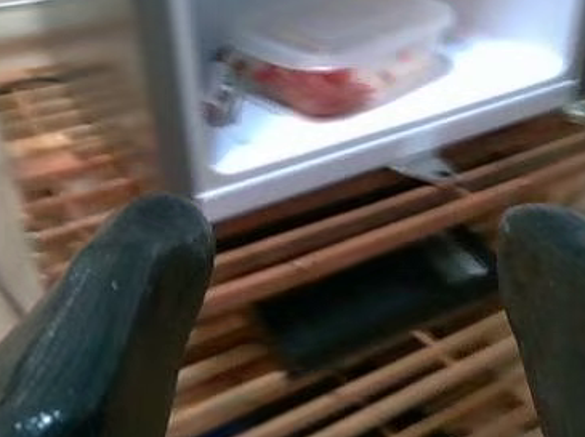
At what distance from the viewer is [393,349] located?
0.63 metres

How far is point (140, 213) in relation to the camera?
0.288ft

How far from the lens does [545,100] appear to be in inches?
22.94

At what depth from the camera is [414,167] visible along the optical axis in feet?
1.73

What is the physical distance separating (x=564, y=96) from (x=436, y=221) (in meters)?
0.21

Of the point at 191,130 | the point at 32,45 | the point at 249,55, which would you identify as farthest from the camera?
the point at 32,45

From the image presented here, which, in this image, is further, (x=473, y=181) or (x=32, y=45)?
(x=32, y=45)

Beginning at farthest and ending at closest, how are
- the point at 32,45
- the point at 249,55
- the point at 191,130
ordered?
the point at 32,45 → the point at 249,55 → the point at 191,130

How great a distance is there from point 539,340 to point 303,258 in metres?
0.35

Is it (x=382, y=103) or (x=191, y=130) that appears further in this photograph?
(x=382, y=103)

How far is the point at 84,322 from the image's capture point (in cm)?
6.5

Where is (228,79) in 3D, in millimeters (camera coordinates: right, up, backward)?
(-54, 118, -546)

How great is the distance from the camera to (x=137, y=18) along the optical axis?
1.222 feet

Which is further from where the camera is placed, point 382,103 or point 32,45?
point 32,45

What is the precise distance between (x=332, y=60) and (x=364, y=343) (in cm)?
26.4

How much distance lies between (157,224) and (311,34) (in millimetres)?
472

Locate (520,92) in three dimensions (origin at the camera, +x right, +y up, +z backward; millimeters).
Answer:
(203, 113, -572)

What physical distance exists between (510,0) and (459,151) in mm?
165

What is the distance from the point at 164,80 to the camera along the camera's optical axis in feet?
1.31

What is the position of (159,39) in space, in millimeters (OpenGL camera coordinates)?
(-80, 108, -386)

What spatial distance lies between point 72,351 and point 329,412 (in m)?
0.53

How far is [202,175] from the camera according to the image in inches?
17.76

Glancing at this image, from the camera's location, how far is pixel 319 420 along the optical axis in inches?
23.09
